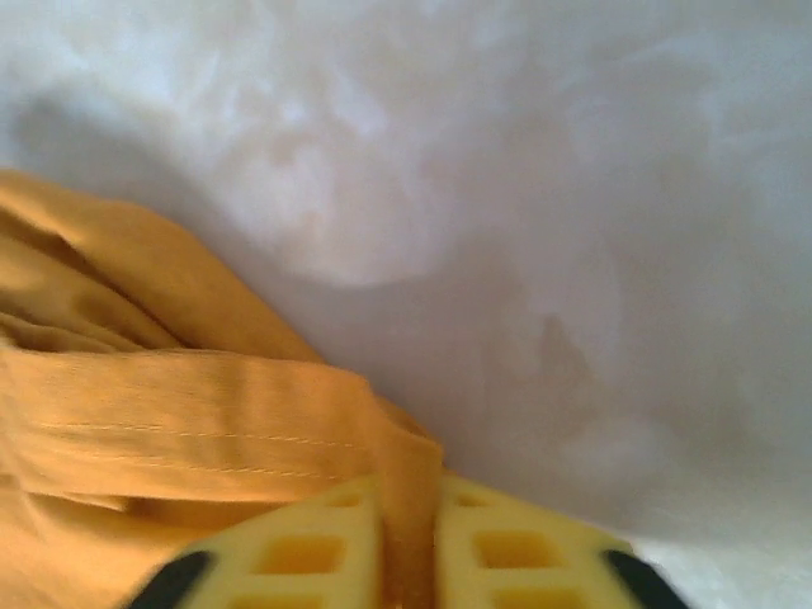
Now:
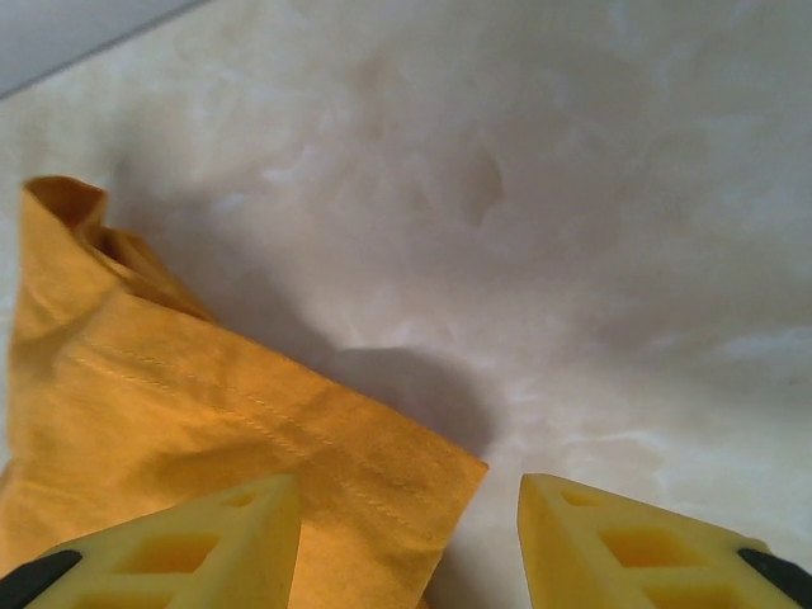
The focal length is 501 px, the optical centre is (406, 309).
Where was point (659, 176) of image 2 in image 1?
out of view
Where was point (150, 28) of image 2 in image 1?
out of view
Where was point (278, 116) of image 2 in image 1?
out of view
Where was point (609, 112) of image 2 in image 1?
out of view
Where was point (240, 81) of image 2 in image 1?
out of view
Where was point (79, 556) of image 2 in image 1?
on the gripper
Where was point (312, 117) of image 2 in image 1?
out of view
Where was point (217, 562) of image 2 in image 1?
on the gripper
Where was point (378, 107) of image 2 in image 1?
out of view
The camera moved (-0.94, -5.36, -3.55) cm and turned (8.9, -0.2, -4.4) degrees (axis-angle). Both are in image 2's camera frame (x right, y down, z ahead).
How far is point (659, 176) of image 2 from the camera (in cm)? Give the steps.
Same point in image 1: out of view, so can't triangulate
Estimated depth ≈ 11.3 cm
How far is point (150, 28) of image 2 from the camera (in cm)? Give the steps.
Same point in image 1: out of view, so can't triangulate
Estimated depth ≈ 17.7 cm
